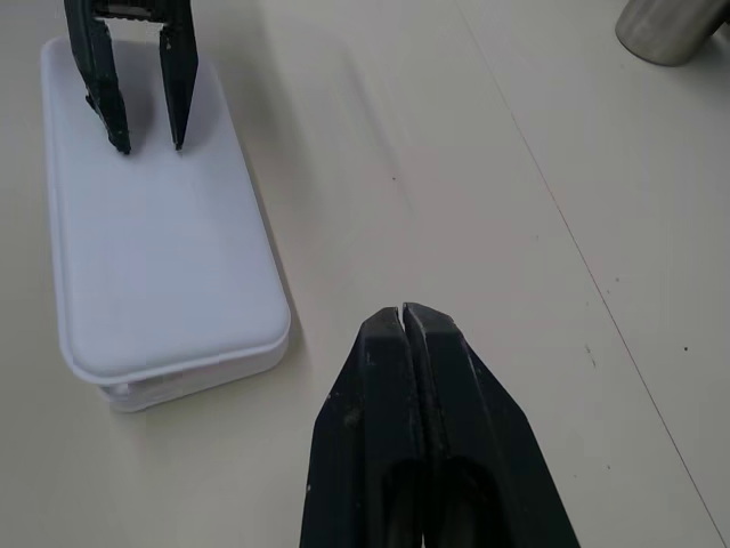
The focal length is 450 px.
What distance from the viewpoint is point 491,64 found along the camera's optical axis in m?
0.346

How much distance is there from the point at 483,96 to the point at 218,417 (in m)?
0.279

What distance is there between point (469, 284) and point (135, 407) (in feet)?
0.576

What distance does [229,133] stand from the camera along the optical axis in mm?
236

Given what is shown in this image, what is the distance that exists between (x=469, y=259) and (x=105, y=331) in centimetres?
18.5

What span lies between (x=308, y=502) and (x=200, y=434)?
0.157 metres

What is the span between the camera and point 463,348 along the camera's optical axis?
0.072 m

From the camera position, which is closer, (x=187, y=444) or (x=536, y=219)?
(x=187, y=444)

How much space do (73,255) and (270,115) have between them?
153mm

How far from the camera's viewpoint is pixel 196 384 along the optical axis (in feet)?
0.618

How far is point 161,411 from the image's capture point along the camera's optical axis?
0.194m

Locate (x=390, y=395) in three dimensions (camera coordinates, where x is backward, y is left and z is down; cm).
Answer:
(-6.4, -0.4, 1.7)

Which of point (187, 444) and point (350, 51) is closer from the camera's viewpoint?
point (187, 444)

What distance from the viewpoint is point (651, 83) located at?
36.9 cm

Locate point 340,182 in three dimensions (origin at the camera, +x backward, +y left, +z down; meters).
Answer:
(-0.268, 0.011, -0.055)

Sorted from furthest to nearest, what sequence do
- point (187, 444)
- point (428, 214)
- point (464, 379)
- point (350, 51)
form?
point (350, 51)
point (428, 214)
point (187, 444)
point (464, 379)

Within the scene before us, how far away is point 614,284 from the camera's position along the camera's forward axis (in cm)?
26.6

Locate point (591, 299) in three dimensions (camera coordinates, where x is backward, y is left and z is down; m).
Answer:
(-0.259, -0.135, 0.015)

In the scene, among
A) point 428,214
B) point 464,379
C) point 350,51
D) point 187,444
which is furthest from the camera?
point 350,51

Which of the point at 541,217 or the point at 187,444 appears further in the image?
the point at 541,217

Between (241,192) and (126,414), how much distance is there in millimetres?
114

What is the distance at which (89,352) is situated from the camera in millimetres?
164

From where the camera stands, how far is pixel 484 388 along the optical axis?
2.63 inches
